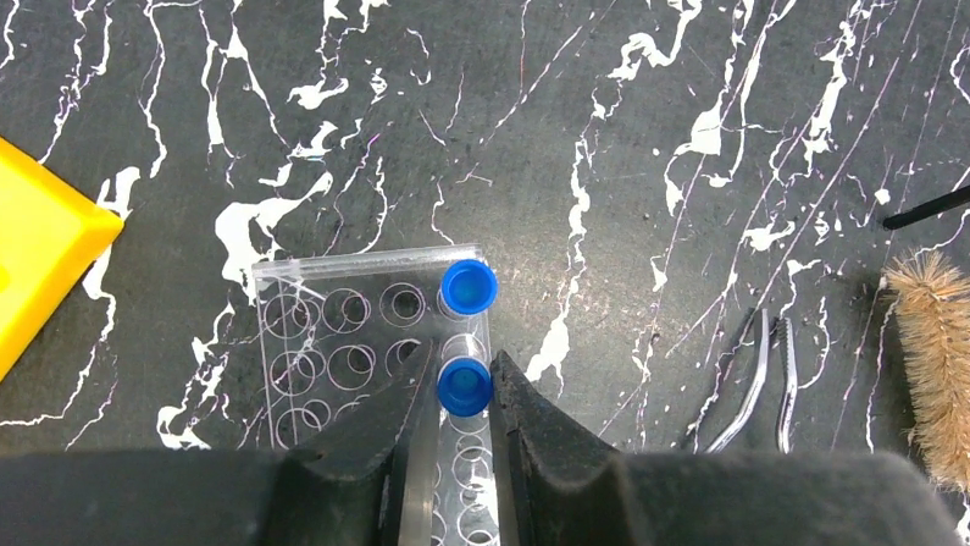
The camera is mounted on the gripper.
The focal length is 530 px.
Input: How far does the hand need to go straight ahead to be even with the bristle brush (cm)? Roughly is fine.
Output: 4 centimetres ahead.
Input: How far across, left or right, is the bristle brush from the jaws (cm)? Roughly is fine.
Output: Just about 18 centimetres right.
